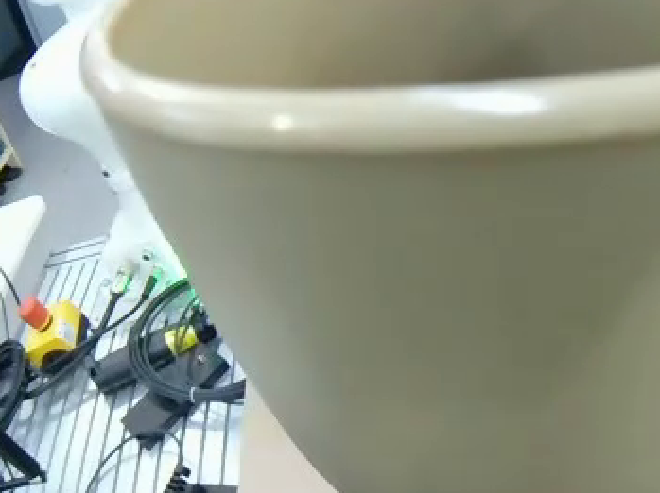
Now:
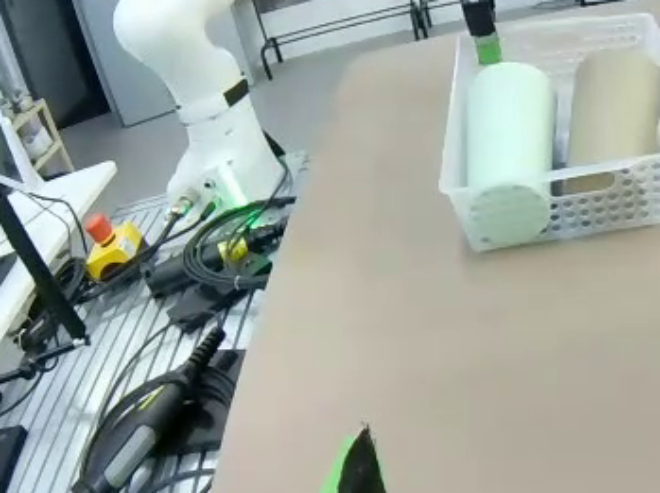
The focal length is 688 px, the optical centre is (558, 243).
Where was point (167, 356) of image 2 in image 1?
[129, 478]
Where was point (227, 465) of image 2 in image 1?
out of view
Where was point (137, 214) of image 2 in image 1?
[72, 264]
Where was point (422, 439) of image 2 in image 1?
out of view
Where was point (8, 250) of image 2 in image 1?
out of view
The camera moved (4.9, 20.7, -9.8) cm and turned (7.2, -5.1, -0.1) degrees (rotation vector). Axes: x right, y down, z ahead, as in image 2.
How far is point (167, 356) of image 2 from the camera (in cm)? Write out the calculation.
Same point in image 1: (129, 478)
Lens distortion: too large to triangulate
Depth by eye ≈ 73.8 cm
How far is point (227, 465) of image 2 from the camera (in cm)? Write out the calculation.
Same point in image 1: out of view, so can't triangulate
Depth by eye ≈ 40.6 cm
